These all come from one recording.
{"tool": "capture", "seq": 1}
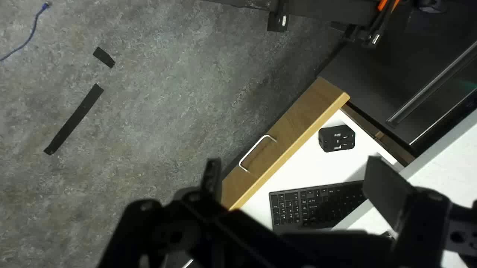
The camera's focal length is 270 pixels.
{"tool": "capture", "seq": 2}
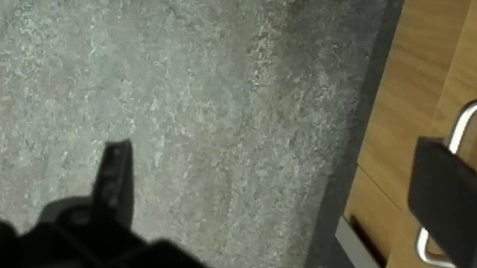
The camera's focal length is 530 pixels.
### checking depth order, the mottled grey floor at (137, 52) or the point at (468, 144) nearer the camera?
point at (468, 144)

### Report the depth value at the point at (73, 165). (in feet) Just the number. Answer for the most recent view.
3.7

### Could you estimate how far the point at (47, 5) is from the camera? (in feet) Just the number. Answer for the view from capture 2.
3.3

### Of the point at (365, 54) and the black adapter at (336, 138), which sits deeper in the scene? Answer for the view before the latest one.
point at (365, 54)

